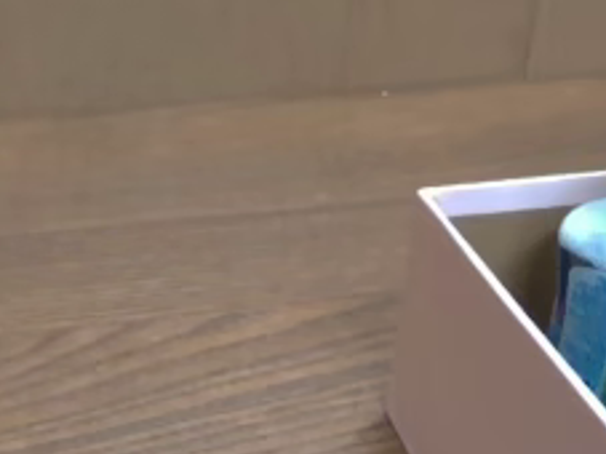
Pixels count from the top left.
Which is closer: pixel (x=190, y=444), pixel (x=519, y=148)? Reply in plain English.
Between pixel (x=190, y=444) and pixel (x=519, y=148), the one more in the foreground is pixel (x=190, y=444).
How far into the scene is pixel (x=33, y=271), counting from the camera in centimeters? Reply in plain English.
Pixel (x=33, y=271) is at a depth of 43.2 centimeters.
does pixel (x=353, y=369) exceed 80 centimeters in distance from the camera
no
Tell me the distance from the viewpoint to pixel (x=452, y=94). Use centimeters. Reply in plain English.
The distance between the lens and pixel (x=452, y=94) is 66.4 centimeters.
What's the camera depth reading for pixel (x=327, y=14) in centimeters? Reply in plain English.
The distance from the camera to pixel (x=327, y=14) is 61.9 centimeters.
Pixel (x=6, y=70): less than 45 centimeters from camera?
no
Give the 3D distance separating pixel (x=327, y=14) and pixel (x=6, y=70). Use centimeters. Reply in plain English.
The distance of pixel (x=327, y=14) from pixel (x=6, y=70) is about 22.8 centimeters.
